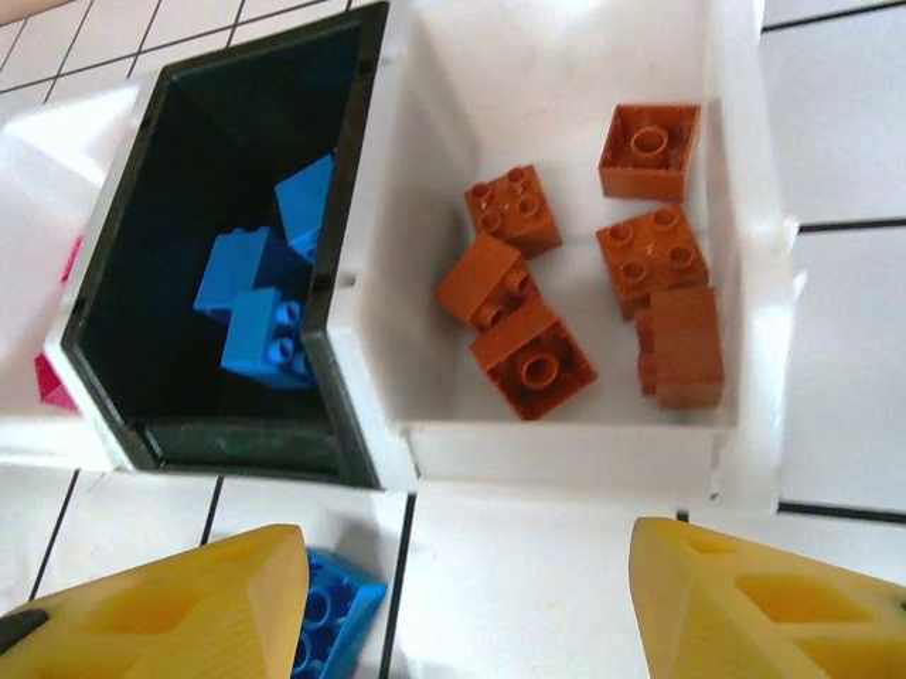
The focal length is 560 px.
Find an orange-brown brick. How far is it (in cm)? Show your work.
Pixel: (649, 251)
Endpoints: (611, 276), (695, 242)
Apparent size = √((695 − 611)² + (276 − 242)²) = 91 px
Physical size ≈ 3.0 cm
Distance from the camera = focal length × physical size / apparent size = 560 × 3.0 / 91 = 18.5 cm
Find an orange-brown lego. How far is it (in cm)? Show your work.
Pixel: (646, 154)
Endpoints: (644, 198), (652, 105)
Apparent size = √((652 − 644)² + (198 − 105)²) = 93 px
Physical size ≈ 3.5 cm
Distance from the camera = focal length × physical size / apparent size = 560 × 3.5 / 93 = 21.1 cm
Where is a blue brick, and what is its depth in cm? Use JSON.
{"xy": [303, 191], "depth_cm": 25.7}
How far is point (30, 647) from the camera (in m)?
0.06
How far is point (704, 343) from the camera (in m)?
0.17
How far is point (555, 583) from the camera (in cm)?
19.1
